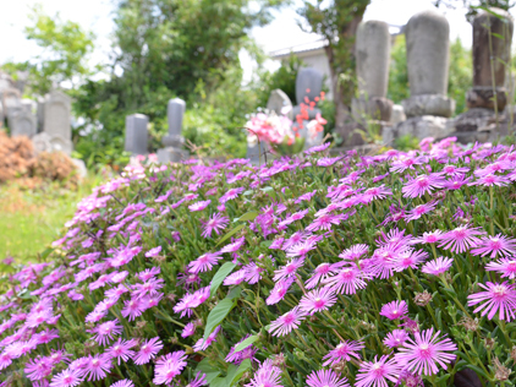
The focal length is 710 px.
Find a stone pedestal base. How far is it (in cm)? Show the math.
Position in the image: (418, 127)
Opposite edges: (383, 135), (449, 121)
Apparent size = √((449 − 383)² + (135 − 121)²) = 67 px
True size ≈ 47.0 cm
Distance = focal length × true size / apparent size = 710 × 47.0 / 67 = 498.1 cm
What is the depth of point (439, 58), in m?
5.26
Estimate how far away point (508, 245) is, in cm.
201.0
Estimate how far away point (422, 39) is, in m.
5.23
